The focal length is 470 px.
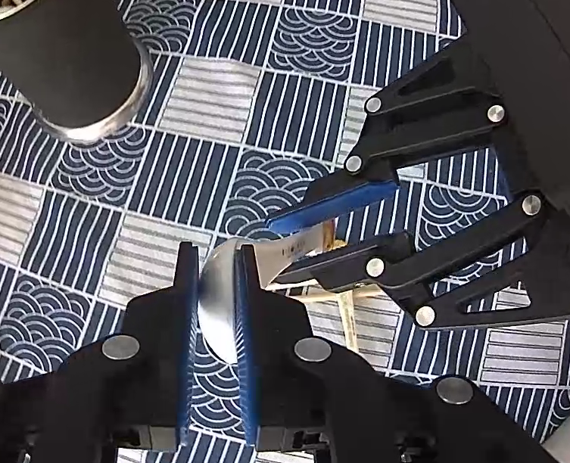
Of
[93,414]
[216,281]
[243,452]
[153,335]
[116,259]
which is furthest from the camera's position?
[116,259]

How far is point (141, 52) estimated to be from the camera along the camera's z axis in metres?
0.375

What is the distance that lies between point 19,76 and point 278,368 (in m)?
0.293

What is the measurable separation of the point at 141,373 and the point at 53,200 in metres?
0.318

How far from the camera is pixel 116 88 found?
0.338 m

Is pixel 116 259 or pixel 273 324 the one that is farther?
pixel 116 259

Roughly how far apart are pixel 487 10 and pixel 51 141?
14.63 inches

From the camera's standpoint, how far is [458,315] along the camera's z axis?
15.4 centimetres

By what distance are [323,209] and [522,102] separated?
0.123 m

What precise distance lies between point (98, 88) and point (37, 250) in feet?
0.463

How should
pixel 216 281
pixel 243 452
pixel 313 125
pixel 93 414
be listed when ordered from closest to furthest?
1. pixel 93 414
2. pixel 216 281
3. pixel 243 452
4. pixel 313 125

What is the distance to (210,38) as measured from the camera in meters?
0.382

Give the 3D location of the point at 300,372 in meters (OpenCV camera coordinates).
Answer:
(0.003, 0.025, 0.081)

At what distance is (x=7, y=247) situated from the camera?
341mm

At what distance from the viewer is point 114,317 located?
1.087ft

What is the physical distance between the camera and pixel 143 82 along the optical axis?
1.222 feet

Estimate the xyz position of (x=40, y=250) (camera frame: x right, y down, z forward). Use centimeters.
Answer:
(-19.5, 2.2, 34.1)

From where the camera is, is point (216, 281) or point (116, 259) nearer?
point (216, 281)

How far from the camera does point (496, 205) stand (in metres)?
0.353

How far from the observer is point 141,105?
14.60 inches

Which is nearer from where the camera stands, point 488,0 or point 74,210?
point 488,0

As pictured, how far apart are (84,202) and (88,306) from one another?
8.5cm

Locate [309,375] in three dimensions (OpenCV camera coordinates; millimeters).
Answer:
(5, 26, 80)
